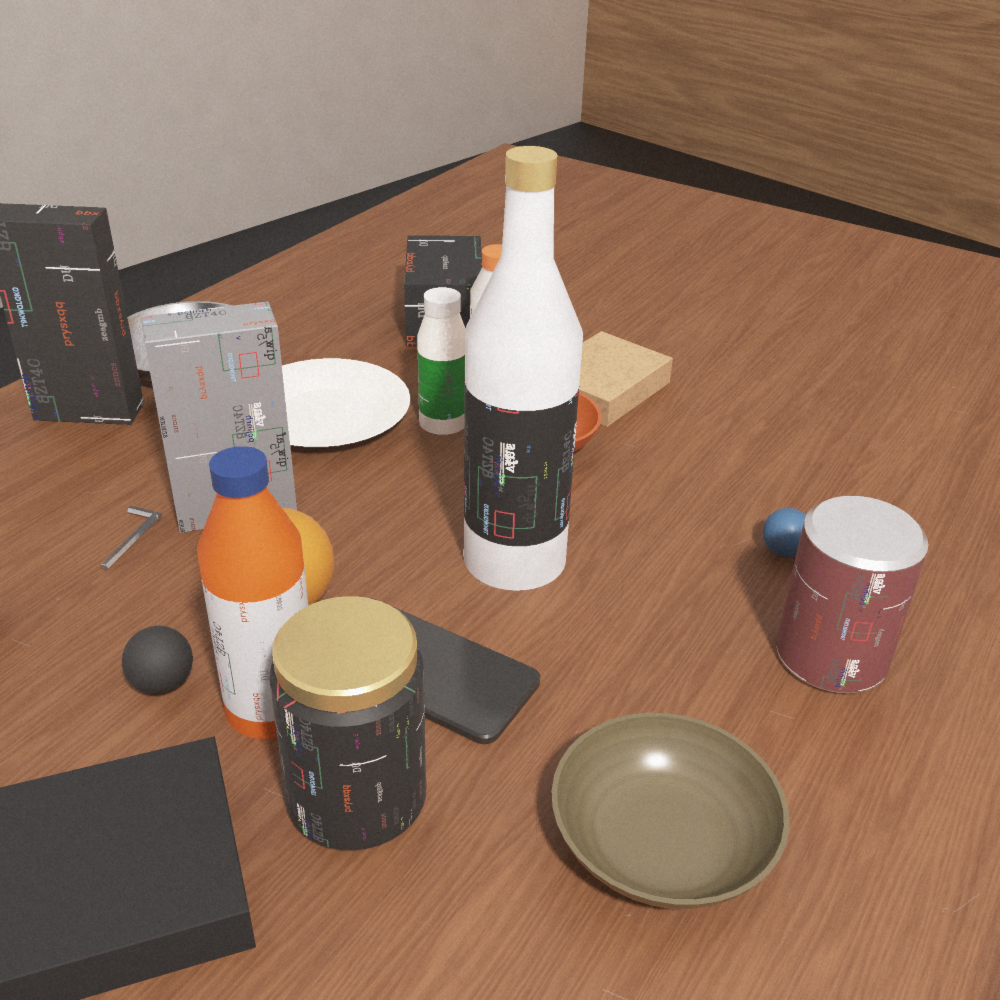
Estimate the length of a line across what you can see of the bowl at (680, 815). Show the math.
Real span: about 12.6 cm
Endpoints: (563, 757), (776, 863)
Apparent span = sqrt((776 - 563)^2 + (863 - 757)^2) = 238 px
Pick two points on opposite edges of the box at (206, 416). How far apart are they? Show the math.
Real span: about 8.8 cm
Endpoints: (160, 424), (285, 404)
Apparent span = sqrt((285 - 160)^2 + (424 - 404)^2) = 127 px
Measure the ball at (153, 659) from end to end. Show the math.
Real span: about 4.1 cm
Endpoints: (122, 659), (192, 659)
Apparent span = 192 - 122 = 70 px
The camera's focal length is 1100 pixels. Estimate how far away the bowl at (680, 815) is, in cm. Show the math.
Distance from the camera = focal length * real span / apparent span = 1100 * 12.6 / 238 = 58.2 cm
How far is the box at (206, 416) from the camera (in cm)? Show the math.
Distance from the camera = focal length * real span / apparent span = 1100 * 8.8 / 127 = 76.2 cm
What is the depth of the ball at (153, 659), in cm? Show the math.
Distance from the camera = focal length * real span / apparent span = 1100 * 4.1 / 70 = 64.4 cm
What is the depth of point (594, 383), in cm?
97.3
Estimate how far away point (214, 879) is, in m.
0.55
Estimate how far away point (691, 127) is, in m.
4.30
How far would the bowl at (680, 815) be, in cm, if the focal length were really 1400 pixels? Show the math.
Distance from the camera = focal length * real span / apparent span = 1400 * 12.6 / 238 = 74.1 cm
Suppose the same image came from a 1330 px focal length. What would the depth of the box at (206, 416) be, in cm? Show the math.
Distance from the camera = focal length * real span / apparent span = 1330 * 8.8 / 127 = 92.2 cm
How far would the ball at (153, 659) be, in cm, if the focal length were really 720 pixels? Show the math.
Distance from the camera = focal length * real span / apparent span = 720 * 4.1 / 70 = 42.2 cm
